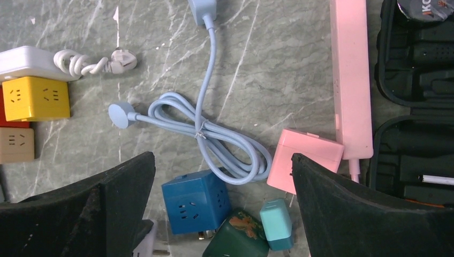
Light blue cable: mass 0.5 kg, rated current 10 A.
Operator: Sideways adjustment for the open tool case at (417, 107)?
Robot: 0.185 metres to the right
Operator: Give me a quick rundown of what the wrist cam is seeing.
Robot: The camera looks down at a grey, streaky surface with a bundled light blue cable in the middle. Around it are colourful blocky items in yellow, pink, blue and teal, plus a white piece with a coiled cord on the left and a black case on the right. Dark gripper fingers come in from the bottom of the frame.
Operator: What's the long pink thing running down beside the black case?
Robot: a pink bar, possibly a power strip
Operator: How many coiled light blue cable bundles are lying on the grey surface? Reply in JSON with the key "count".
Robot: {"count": 1}
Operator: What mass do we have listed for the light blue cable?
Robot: 0.5 kg
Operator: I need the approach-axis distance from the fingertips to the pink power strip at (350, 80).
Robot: About 0.096 metres
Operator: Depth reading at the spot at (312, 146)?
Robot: About 0.220 metres
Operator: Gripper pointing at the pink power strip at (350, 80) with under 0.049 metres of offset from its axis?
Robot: No
